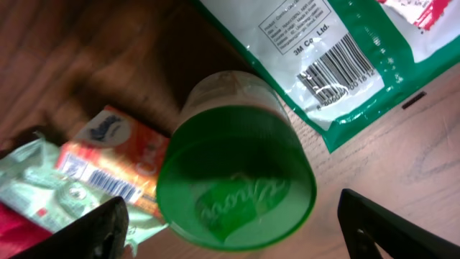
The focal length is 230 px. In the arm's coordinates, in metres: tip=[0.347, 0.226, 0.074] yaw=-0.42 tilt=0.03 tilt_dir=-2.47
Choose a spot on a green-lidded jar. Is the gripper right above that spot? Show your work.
Green-lidded jar: pixel (237, 186)
Spot straight below the gripper: (227, 209)
Gap right in the picture ≈ 0.004 m
Gap up in the picture ≈ 0.013 m
Picture right, in the arm's axes = (cos(yaw), sin(yaw)) = (cos(-0.42), sin(-0.42)) = (0.913, -0.408)
Picture up, in the arm's axes = (-sin(yaw), cos(yaw)) = (0.408, 0.913)
Move = gap right × picture right + gap up × picture up = 0.004 × (0.913, -0.408) + 0.013 × (0.408, 0.913) = (0.009, 0.010) m
Target = tip + move = (0.347, 0.226) + (0.009, 0.010) = (0.356, 0.236) m
Length of the move = √(0.009² + 0.010²) = 0.013 m
Lined up (within 0.02 m)? 0.013 < 0.02, so yes
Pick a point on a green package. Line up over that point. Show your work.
Green package: pixel (343, 58)
Spot straight below the gripper: (227, 209)
Gap right in the picture ≈ 0.068 m
Gap up in the picture ≈ 0.050 m
Picture right, in the arm's axes = (cos(yaw), sin(yaw)) = (cos(-0.42), sin(-0.42)) = (0.913, -0.408)
Picture up, in the arm's axes = (-sin(yaw), cos(yaw)) = (0.408, 0.913)
Move = gap right × picture right + gap up × picture up = 0.068 × (0.913, -0.408) + 0.050 × (0.408, 0.913) = (0.082, 0.018) m
Target = tip + move = (0.347, 0.226) + (0.082, 0.018) = (0.429, 0.244) m
Length of the move = √(0.082² + 0.018²) = 0.084 m
Lined up to begin with (within 0.02 m)? 0.084 ≥ 0.02, so no
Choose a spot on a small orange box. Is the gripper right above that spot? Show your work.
Small orange box: pixel (112, 157)
Spot straight below the gripper: (227, 209)
Gap right in the picture ≈ -0.064 m
Gap up in the picture ≈ 0.003 m
Picture right, in the arm's axes = (cos(yaw), sin(yaw)) = (cos(-0.42), sin(-0.42)) = (0.913, -0.408)
Picture up, in the arm's axes = (-sin(yaw), cos(yaw)) = (0.408, 0.913)
Move = gap right × picture right + gap up × picture up = -0.064 × (0.913, -0.408) + 0.003 × (0.408, 0.913) = (-0.057, 0.029) m
Target = tip + move = (0.347, 0.226) + (-0.057, 0.029) = (0.290, 0.255) m
Length of the move = √((-0.057)² + 0.029²) = 0.064 m
Lined up (within 0.02 m)? 0.064 ≥ 0.02, so no
